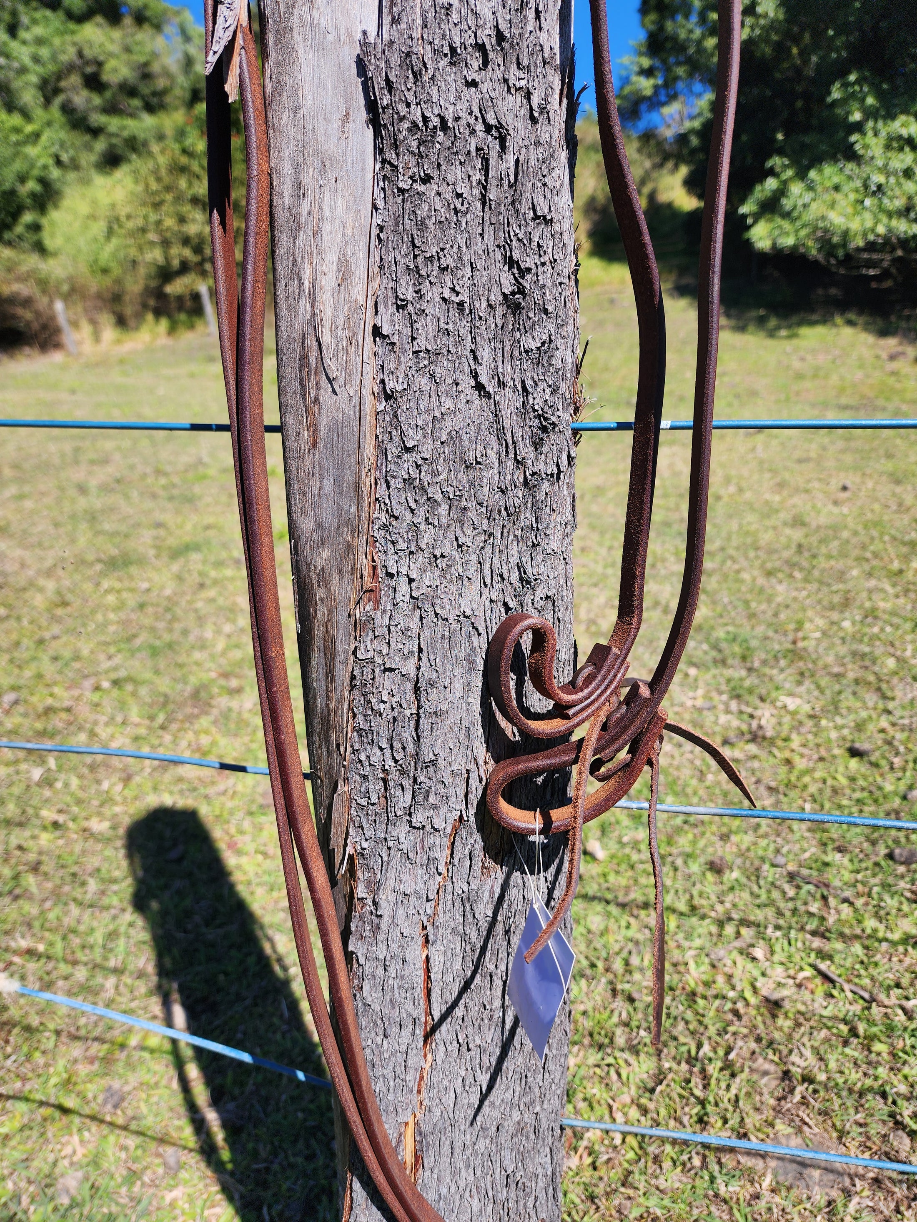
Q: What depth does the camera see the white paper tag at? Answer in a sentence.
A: The white paper tag lies at roughly 55.0 cm from the camera.
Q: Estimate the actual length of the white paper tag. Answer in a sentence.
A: A ruler laid along the white paper tag would read about 8.7 cm.
